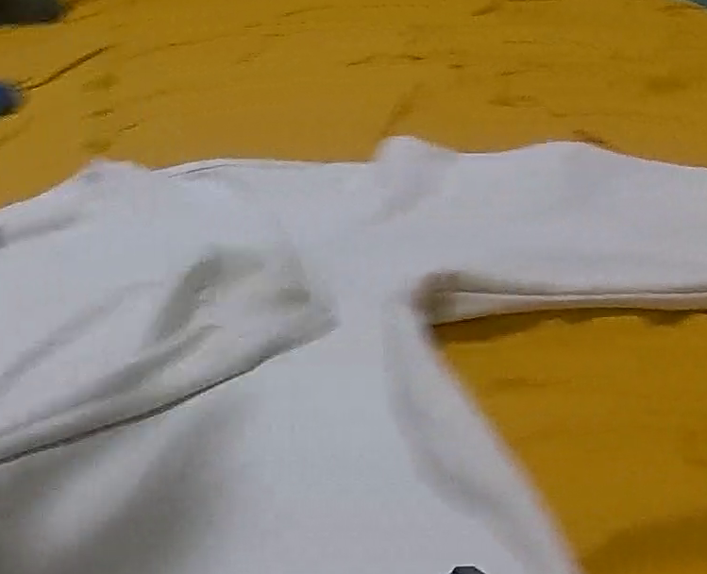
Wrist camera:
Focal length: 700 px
Of point <410, 186> and point <297, 533>, the camera is farther from point <410, 186>.
Of point <311, 350> and point <641, 7>, the camera is farther from point <641, 7>.
Of point <124, 1> and point <376, 385>, the camera is farther from point <124, 1>.
Point <383, 396> has a depth from the camera of 11.6 in.
